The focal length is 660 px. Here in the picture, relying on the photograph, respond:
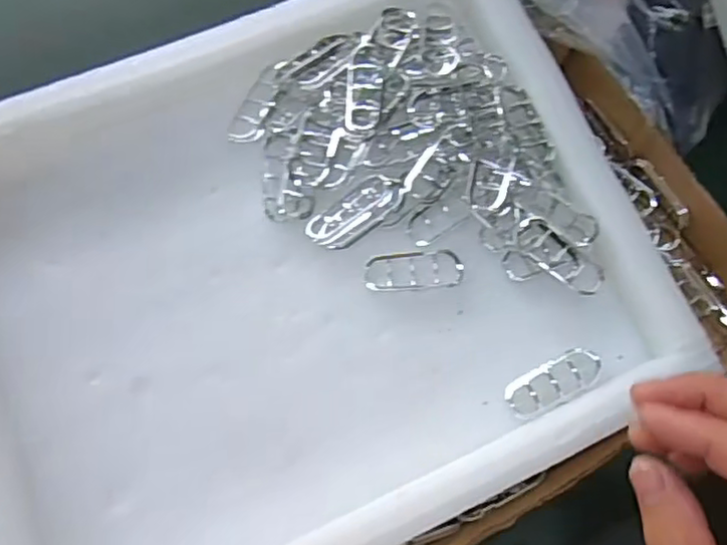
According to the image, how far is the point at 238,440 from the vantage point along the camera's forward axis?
0.34 m

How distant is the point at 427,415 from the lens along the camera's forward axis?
33.7 centimetres

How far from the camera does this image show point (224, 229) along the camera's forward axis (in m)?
0.37

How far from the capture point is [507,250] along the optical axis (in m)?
0.35

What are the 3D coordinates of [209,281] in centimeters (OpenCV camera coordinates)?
(-8.3, 0.5, 36.5)

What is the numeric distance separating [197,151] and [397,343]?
15.5 centimetres

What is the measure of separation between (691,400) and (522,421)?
94 millimetres

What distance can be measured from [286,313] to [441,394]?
0.302 feet

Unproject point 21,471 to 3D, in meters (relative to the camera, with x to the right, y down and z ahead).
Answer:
(-0.161, 0.094, 0.327)

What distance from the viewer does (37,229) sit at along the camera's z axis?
0.36m

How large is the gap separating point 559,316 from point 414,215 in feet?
0.31

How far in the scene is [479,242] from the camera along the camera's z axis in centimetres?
35.8

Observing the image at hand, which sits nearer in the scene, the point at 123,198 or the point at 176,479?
the point at 176,479

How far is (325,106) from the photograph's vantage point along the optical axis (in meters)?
0.37

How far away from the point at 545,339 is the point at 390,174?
122 millimetres

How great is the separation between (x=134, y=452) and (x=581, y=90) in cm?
33.6

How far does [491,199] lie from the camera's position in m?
0.36

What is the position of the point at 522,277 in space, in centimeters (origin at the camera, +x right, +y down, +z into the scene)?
(8.6, 0.3, 35.3)

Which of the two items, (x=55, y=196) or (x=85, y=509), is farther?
(x=55, y=196)

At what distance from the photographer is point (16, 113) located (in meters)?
0.36

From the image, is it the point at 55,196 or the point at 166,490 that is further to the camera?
the point at 55,196
